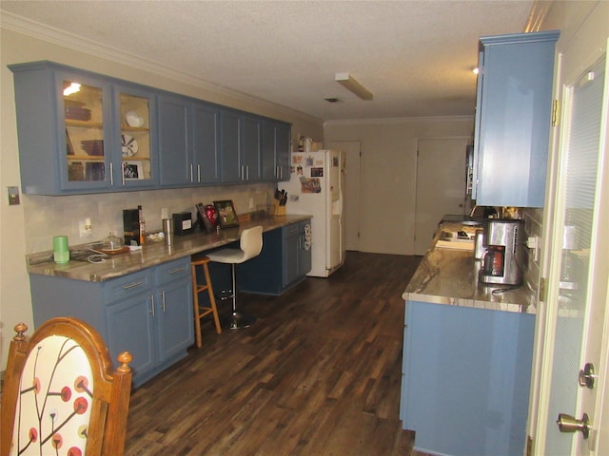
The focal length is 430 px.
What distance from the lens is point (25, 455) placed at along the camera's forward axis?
4.03ft

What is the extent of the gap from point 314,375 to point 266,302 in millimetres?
1758

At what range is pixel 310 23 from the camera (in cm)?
262

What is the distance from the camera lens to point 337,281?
572 centimetres

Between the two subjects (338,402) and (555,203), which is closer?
(555,203)

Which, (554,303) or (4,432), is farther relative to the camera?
(554,303)

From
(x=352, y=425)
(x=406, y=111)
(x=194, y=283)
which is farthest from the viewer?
(x=406, y=111)

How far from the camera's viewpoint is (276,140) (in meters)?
5.43

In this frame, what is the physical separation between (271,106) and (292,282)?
7.81 ft

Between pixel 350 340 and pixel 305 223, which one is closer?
pixel 350 340

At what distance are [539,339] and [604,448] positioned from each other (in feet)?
3.18

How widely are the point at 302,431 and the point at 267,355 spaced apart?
1.04 metres

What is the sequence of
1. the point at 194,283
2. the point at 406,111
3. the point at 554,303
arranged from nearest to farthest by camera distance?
the point at 554,303 < the point at 194,283 < the point at 406,111

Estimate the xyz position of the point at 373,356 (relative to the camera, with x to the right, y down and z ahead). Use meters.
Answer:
(0.56, 1.05, 3.47)

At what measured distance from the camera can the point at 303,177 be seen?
231 inches

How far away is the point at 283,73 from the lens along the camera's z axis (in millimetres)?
3955

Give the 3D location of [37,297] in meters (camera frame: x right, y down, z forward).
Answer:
(-1.73, 0.45, 2.77)

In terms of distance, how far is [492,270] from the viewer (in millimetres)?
2402

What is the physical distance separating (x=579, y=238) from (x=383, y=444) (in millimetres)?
1647

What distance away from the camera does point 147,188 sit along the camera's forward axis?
3387 mm

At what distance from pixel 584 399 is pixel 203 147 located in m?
3.54

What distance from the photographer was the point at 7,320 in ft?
8.77

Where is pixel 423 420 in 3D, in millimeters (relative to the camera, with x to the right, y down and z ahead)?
(643, 1037, 2293)
